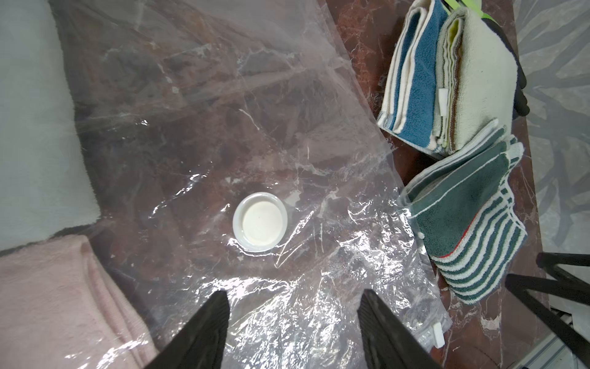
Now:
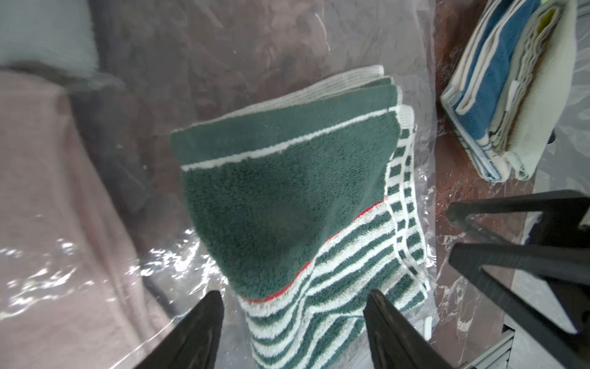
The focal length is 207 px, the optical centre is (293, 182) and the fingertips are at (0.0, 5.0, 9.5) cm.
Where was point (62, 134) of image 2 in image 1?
[86, 267]
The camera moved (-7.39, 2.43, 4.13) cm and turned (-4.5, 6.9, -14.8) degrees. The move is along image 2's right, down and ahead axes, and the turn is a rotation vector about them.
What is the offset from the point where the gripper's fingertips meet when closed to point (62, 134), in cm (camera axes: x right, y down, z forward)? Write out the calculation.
Match in image 1: (86, 267)
Lens distortion: small, but non-square pixels can throw off triangulation
Depth by eye ~ 9.5 cm
Right of the camera = (x - centre x) * depth / focal length = (62 - 293) * 9.5 / 207 = -10.6 cm
Down from the camera = (y - centre y) * depth / focal length = (134 - 182) * 9.5 / 207 = -2.2 cm
Offset = (right, down, depth) - fingertips = (-10.6, -2.2, 9.5) - (0.0, 5.0, 9.5) = (-10.6, -7.2, 0.0) cm
Between the fingers? no
